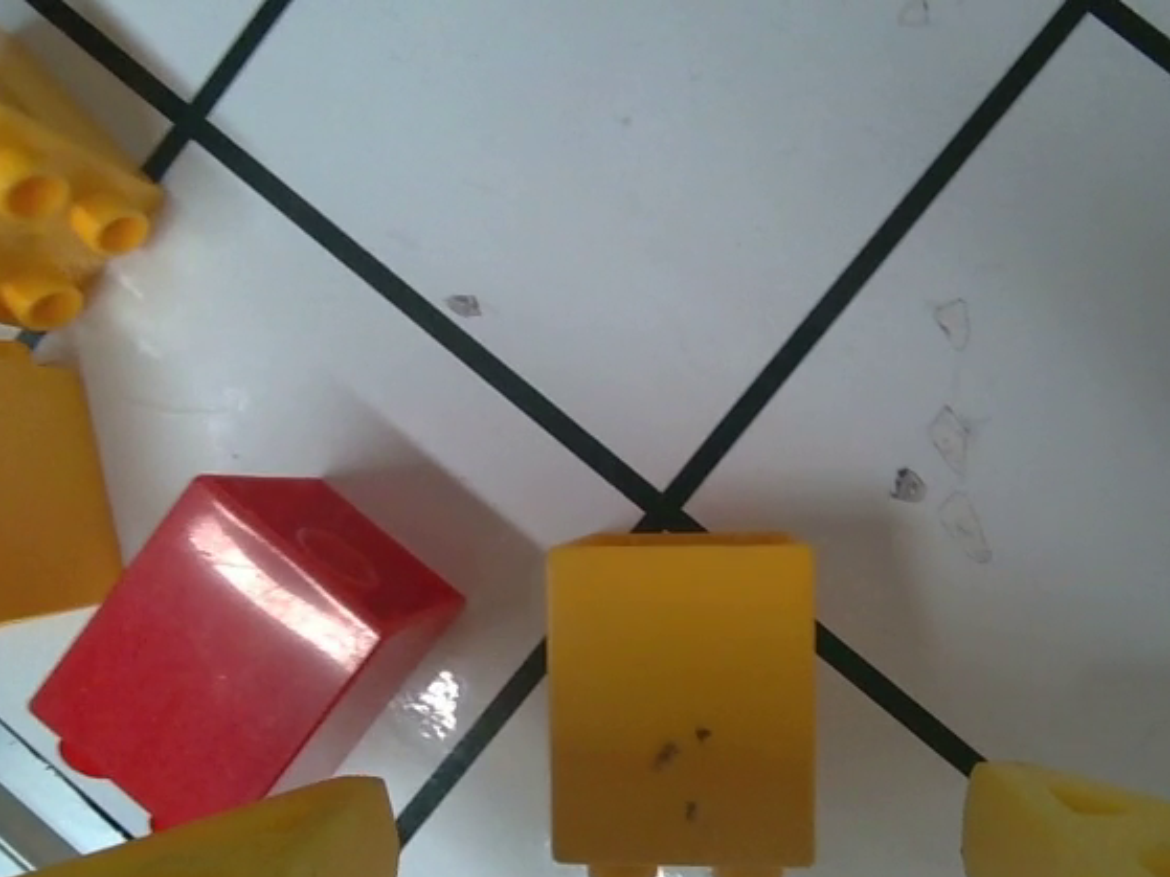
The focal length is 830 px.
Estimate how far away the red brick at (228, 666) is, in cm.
10.9
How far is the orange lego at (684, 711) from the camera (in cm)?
10.0
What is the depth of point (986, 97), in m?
0.124
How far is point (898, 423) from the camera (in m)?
0.126
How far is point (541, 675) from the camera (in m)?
0.131
